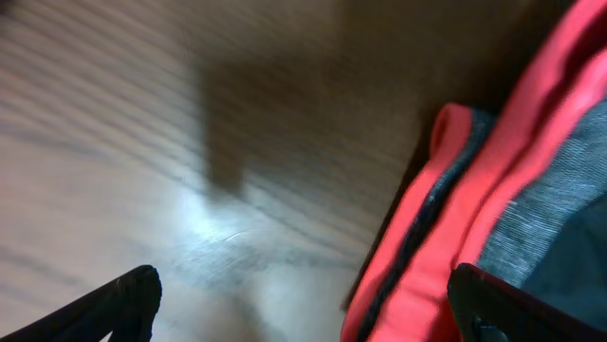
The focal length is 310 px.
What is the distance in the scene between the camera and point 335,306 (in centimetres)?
16.3

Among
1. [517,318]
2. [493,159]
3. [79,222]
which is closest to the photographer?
[517,318]

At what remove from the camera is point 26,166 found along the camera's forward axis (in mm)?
134

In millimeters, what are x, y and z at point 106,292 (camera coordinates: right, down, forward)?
(-47, 29, 72)

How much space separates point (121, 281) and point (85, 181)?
0.08m

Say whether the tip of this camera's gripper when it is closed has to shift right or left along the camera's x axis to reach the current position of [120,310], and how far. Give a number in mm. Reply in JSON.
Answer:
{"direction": "left", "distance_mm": 45}

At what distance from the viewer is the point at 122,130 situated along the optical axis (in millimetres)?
132

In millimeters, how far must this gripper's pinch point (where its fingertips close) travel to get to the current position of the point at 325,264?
63

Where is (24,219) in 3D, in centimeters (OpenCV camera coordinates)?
(-13.0, 2.2, 14.1)

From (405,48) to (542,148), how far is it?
65mm

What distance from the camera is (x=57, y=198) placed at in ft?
0.46

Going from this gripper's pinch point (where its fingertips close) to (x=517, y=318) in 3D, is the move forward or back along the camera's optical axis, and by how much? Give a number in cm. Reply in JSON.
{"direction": "back", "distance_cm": 2.8}

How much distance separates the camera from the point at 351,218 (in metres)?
0.15

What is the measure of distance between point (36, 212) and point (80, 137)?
0.142 ft

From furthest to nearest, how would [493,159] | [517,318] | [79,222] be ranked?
[79,222] > [493,159] > [517,318]

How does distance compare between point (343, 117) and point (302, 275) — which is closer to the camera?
point (343, 117)

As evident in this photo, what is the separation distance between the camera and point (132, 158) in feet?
0.45

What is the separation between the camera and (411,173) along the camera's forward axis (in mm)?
144

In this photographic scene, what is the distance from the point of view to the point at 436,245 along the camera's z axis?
0.423 feet

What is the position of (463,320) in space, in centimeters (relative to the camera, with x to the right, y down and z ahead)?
(4.6, 4.3, 8.8)

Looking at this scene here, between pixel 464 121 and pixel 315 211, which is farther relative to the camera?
pixel 315 211

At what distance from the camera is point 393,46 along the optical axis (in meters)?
0.13

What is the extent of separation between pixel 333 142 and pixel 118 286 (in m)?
0.10

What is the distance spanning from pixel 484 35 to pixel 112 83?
157 mm

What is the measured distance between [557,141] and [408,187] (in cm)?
5.6

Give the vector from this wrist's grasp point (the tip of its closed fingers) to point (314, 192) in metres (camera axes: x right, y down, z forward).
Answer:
(0.005, -0.024, 0.049)

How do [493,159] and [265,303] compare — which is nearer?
[493,159]
